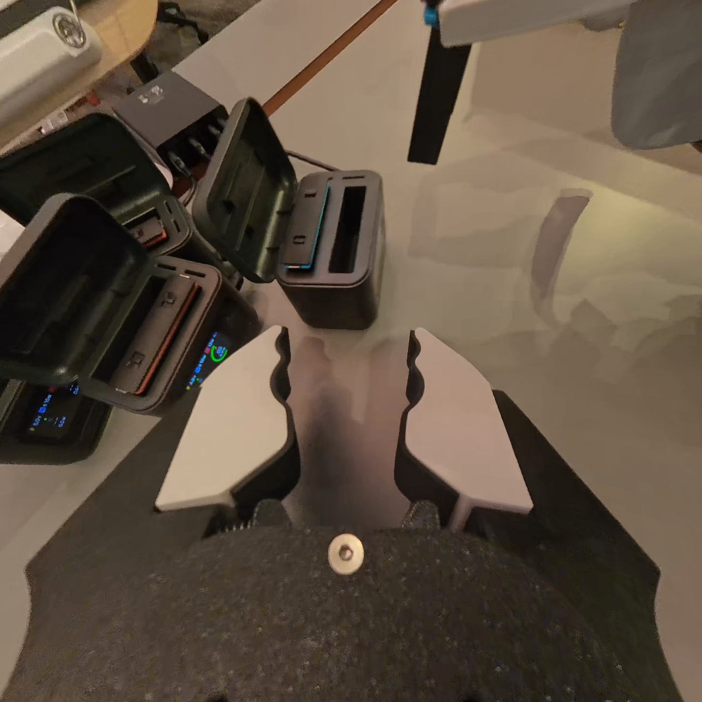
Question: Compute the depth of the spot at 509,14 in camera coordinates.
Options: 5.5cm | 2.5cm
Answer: 5.5cm

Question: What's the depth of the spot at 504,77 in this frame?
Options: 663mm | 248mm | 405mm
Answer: 248mm

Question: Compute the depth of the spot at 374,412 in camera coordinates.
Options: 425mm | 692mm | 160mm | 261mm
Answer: 160mm

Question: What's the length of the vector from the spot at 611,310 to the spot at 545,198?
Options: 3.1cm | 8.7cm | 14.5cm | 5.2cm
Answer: 8.7cm

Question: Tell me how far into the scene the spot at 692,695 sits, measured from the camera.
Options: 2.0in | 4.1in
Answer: 4.1in

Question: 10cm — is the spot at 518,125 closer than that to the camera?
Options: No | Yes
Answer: No

